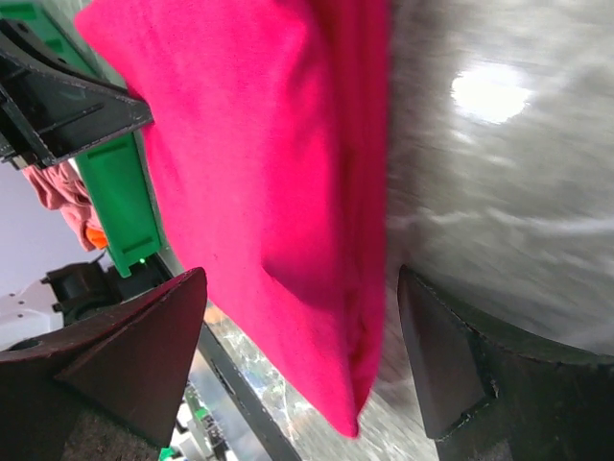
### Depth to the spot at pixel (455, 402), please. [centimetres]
About 8.8 centimetres.

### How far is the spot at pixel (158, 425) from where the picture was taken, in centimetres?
It's 10.4 centimetres away.

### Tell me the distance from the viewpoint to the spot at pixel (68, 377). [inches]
About 2.6 inches from the camera.

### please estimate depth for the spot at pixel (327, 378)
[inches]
It's roughly 6.7 inches from the lens.

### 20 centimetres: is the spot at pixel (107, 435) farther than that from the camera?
no

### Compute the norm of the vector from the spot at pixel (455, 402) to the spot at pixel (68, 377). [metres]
approx 0.081 metres

